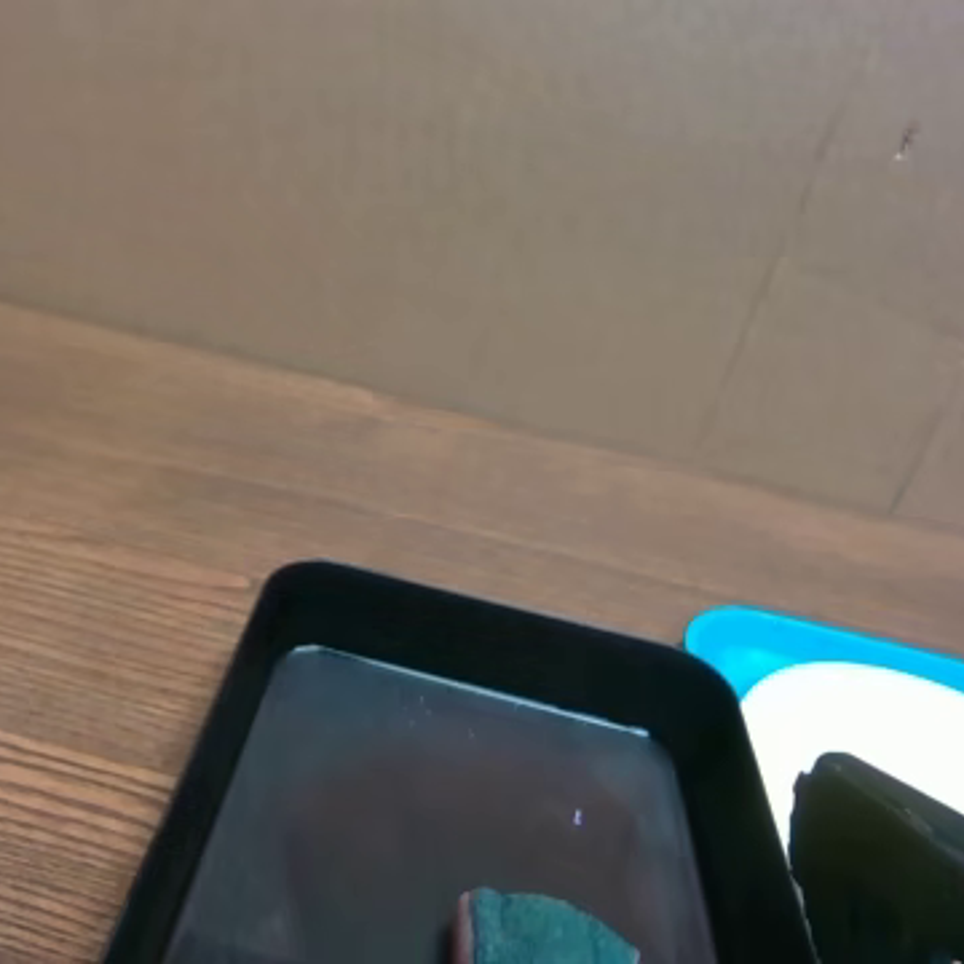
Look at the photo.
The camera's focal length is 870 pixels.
How far is the fingertip position from the black tray at <459, 745>?
255 mm.
